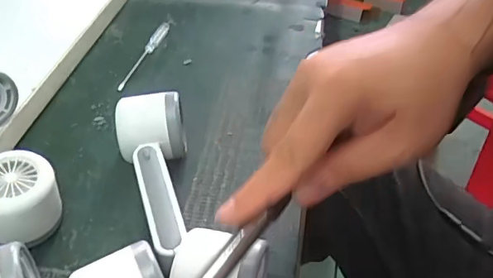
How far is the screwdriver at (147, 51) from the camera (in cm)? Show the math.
Edges: (169, 23), (117, 90)
Real size across the view ≈ 9.9 cm
Size in pixels = √((169 - 117)² + (90 - 23)²) = 85 px
Focal length ≈ 470 px
Depth = focal length · real size / size in pixels = 470 · 9.9 / 85 = 54.7 cm
